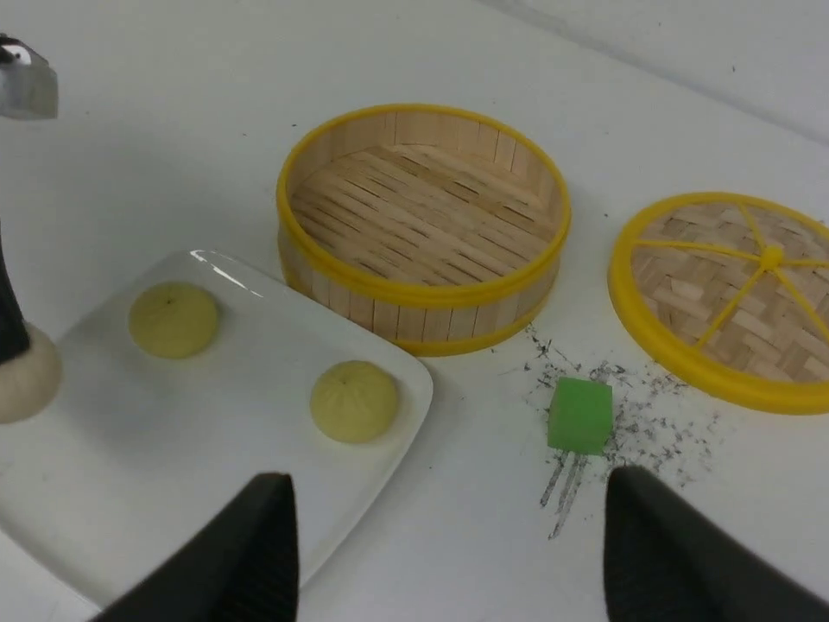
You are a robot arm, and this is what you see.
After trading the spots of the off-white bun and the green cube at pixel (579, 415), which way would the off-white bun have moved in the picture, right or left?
right
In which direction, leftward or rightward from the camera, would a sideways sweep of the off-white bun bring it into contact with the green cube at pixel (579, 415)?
rightward
